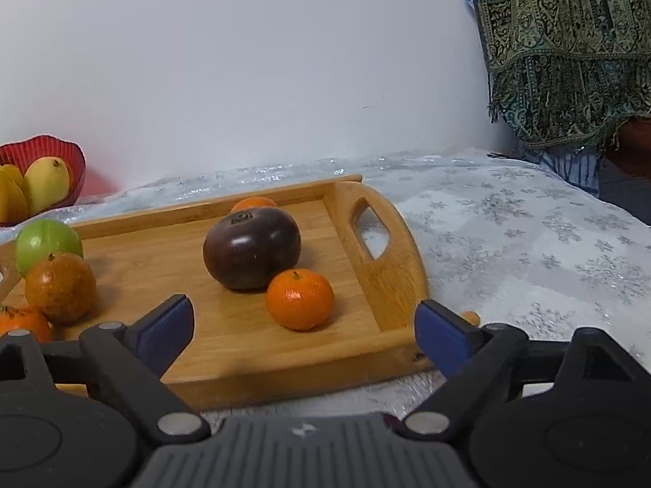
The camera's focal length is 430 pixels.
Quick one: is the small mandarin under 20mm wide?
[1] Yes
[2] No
2
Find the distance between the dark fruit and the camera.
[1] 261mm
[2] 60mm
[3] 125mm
1
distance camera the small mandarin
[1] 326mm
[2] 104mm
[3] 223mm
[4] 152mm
3
